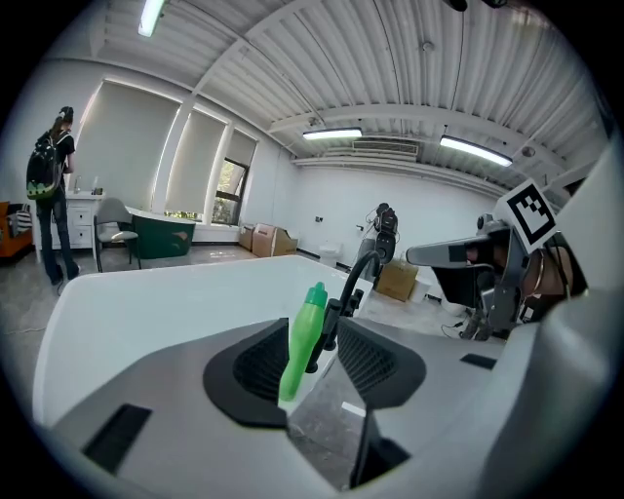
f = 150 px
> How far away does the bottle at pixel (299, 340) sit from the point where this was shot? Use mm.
173 millimeters
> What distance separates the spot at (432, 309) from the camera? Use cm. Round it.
204 centimeters
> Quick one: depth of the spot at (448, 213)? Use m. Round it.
2.32 meters
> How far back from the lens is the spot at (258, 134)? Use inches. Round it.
109 inches
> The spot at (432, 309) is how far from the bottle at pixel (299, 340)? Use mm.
2965 millimeters
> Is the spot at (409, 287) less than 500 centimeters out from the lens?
yes
